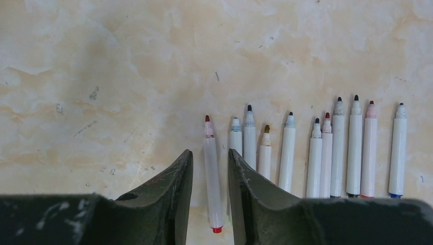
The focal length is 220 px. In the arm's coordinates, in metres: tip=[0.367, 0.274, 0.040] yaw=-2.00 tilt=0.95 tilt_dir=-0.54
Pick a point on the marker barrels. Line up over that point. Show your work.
Marker barrels: pixel (288, 158)
Where the gripper would land: (206, 152)
Gap right in the image ≈ 0.064 m
Gap up in the image ≈ -0.005 m
Image right, in the arm's axes = (cos(yaw), sin(yaw)) = (cos(-2.00), sin(-2.00)) = (-0.416, -0.909)
Image up, in the arm's axes = (-sin(yaw), cos(yaw)) = (0.909, -0.416)
Move = gap right × image right + gap up × image up = 0.064 × (-0.416, -0.909) + (-0.005) × (0.909, -0.416) = (-0.031, -0.056) m
Target = tip + move = (0.367, 0.274) + (-0.031, -0.056) = (0.336, 0.218) m
Length of the move = √((-0.031)² + (-0.056)²) = 0.064 m
Lined up to begin with (within 0.02 m)? 0.064 ≥ 0.02, so no
